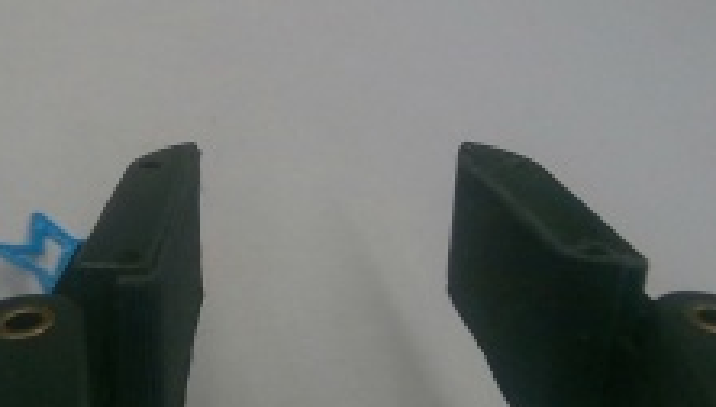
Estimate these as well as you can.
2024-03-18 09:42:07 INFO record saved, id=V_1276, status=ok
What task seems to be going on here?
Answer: Possibly reaching for an object
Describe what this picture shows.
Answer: Two dark gripper fingers are spread open over a plain pale grey surface, with a blue star-like outline partly visible at the left edge.
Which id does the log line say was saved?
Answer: The log line says the saved id was V_1276.
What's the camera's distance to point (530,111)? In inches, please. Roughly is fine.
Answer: 10 inches
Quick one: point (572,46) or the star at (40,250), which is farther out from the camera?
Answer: point (572,46)
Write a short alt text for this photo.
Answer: An open dark gripper above a plain pale surface with a blue pointed shape at the left.
